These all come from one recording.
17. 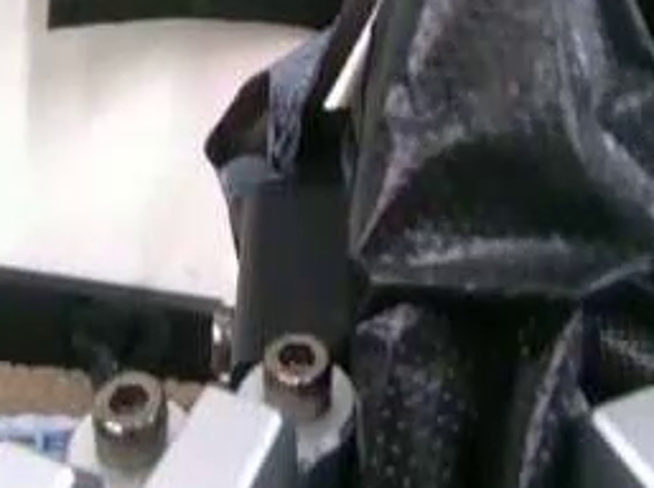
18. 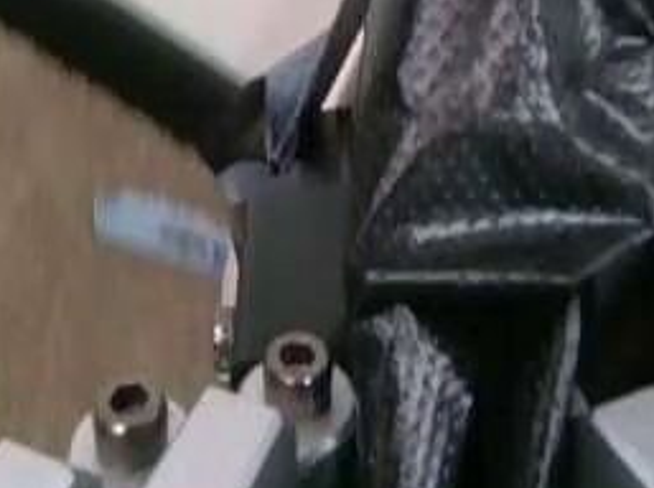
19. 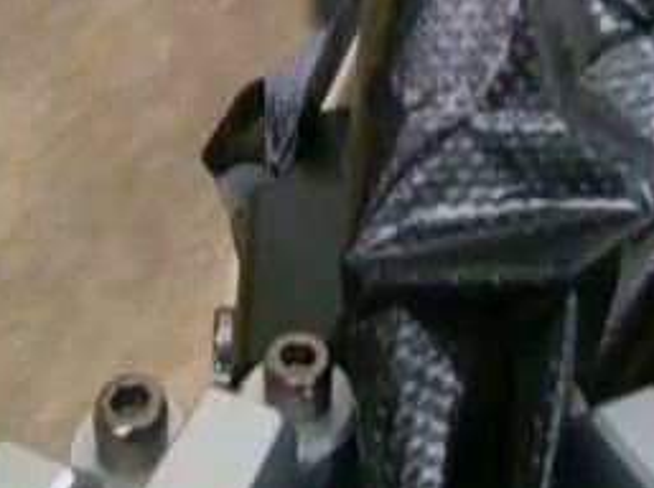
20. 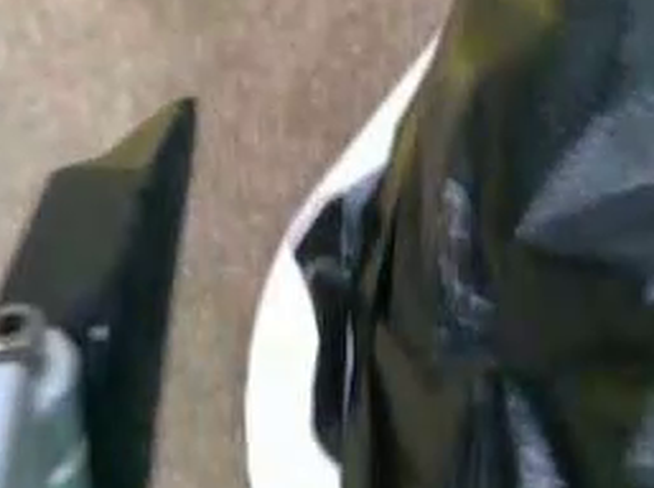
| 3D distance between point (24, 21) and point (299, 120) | 12.6 cm |
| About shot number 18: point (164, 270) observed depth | 44.7 cm |
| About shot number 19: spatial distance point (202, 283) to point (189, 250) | 1.6 cm |
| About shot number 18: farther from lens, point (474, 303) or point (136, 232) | point (136, 232) |
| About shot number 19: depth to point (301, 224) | 12.1 cm |
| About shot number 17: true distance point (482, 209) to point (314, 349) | 2.3 cm |
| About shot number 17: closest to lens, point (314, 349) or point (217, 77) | point (314, 349) |
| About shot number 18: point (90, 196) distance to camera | 43.3 cm |
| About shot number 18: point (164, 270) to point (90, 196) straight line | 5.0 cm |
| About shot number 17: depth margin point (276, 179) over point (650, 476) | 5.3 cm |
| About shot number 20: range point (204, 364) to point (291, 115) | 9.5 cm |
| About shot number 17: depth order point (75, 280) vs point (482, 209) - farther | point (75, 280) |
